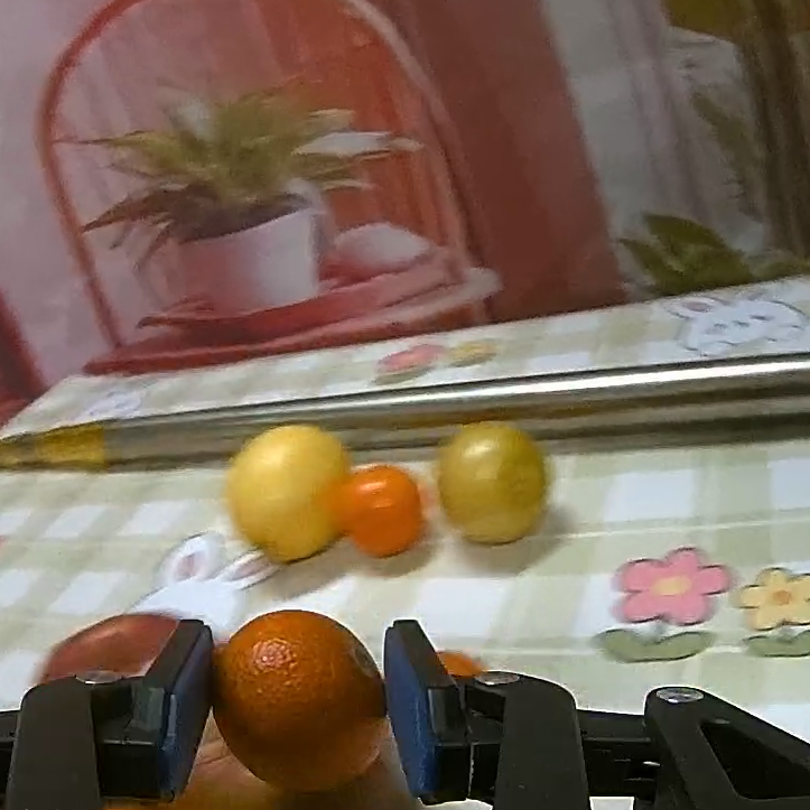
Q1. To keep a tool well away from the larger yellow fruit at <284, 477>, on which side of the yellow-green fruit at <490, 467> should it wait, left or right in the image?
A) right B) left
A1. A

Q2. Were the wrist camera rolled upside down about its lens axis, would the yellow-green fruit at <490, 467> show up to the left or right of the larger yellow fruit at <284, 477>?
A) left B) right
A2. A

